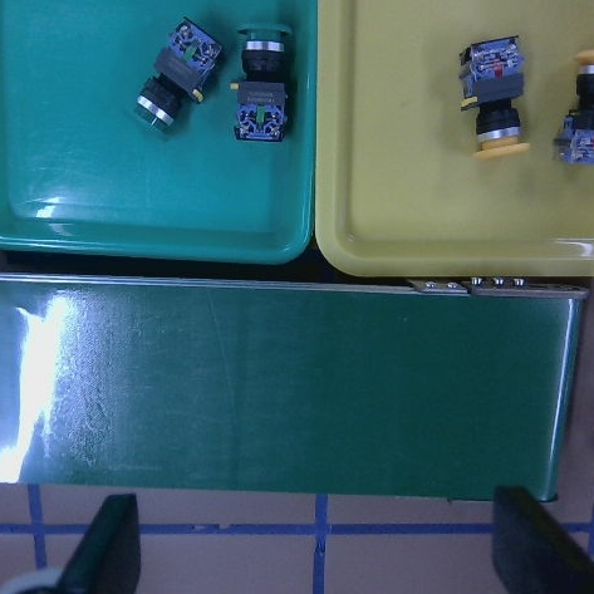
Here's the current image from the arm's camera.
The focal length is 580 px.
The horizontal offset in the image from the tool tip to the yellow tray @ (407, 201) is 9.2 cm to the right.
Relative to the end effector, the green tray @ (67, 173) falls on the left.
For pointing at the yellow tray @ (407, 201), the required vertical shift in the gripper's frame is up.
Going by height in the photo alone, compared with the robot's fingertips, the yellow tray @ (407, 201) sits higher.
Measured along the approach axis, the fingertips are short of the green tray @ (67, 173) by 29.3 cm.
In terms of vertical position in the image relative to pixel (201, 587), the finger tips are further up.
